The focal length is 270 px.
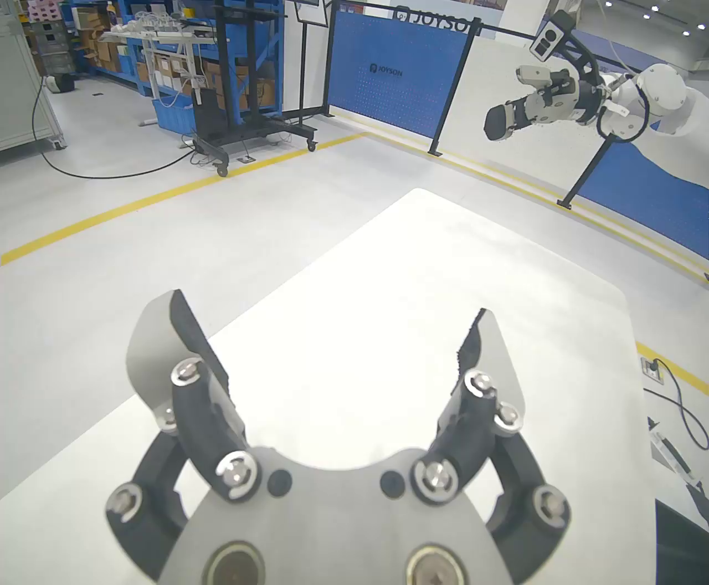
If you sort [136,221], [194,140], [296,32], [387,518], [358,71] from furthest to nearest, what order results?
[358,71] → [296,32] → [194,140] → [136,221] → [387,518]

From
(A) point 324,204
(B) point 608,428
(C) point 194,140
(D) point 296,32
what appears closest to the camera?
(B) point 608,428

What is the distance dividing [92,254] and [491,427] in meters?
1.717

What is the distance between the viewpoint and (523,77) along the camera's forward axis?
1.075 ft

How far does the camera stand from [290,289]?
0.425 meters

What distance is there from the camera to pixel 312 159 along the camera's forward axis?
2.349 metres

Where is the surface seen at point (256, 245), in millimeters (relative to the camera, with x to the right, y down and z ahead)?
(-449, -285, 1441)

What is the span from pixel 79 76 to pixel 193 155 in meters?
3.792

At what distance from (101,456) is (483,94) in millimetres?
3406

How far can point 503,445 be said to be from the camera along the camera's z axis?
7.6 cm

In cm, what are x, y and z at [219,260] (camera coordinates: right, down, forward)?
(-59.9, -18.8, 132.5)

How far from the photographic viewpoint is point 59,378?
0.827 meters

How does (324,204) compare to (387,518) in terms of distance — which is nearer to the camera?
(387,518)

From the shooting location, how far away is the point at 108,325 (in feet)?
3.254

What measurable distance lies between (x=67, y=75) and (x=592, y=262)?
6.044 m

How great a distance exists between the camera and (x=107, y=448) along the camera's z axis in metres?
0.241

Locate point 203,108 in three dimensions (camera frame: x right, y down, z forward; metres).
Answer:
(-0.983, -1.372, 1.846)

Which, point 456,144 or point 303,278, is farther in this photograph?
point 456,144

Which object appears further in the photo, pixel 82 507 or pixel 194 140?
pixel 194 140

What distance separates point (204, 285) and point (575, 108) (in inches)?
51.28

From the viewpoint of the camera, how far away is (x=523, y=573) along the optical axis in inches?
1.95

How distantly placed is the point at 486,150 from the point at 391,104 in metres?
1.166

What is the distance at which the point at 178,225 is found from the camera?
1461mm
